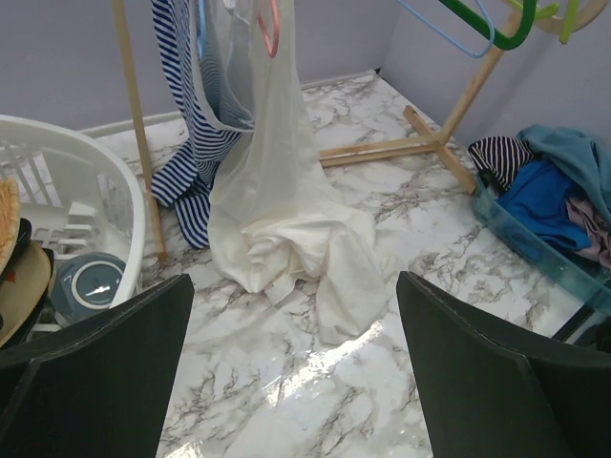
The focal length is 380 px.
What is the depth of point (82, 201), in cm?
50.6
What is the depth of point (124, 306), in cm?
10.7
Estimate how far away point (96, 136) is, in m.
0.671
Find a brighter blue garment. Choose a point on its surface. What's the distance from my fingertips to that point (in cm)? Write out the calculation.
Where the fingertips would meet: at (291, 280), depth ≈ 14.9 cm
Brighter blue garment: at (539, 190), depth ≈ 64.0 cm
Ahead = object depth − fingertip depth = 64.0 − 14.9 = 49.1 cm
Right of the fingertips ≈ 40.7 cm
Down from the fingertips ≈ -9.4 cm
Straight-line distance = √(ahead² + right² + down²) = √(49.1² + 40.7² + (-9.4)²) = 64.5 cm
